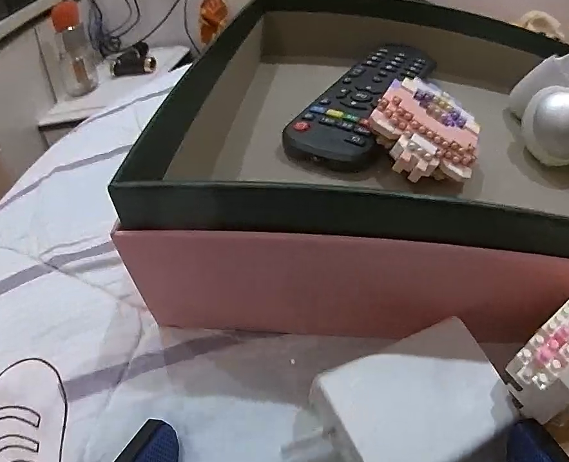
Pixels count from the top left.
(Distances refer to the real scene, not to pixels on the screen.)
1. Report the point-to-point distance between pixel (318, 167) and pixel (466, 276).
about 9.9 cm
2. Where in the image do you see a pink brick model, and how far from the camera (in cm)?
(426, 133), 15.8 cm
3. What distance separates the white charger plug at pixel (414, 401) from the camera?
about 9.1 cm
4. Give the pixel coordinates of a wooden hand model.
I can't answer that: there isn't a wooden hand model in the photo.
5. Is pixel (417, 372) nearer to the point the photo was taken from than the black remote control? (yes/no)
yes
